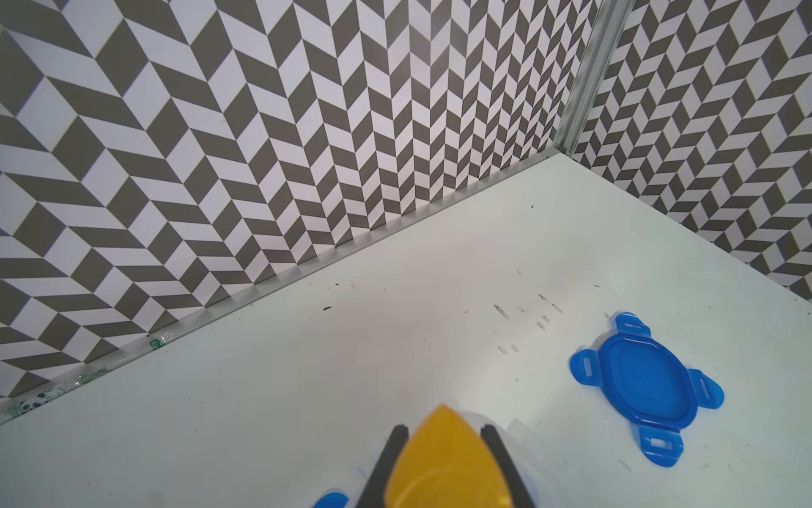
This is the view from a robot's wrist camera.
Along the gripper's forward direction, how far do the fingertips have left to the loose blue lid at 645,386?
12 cm
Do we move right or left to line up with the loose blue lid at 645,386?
Right
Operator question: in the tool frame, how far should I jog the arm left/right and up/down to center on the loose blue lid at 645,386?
19 cm to the right, 11 cm down
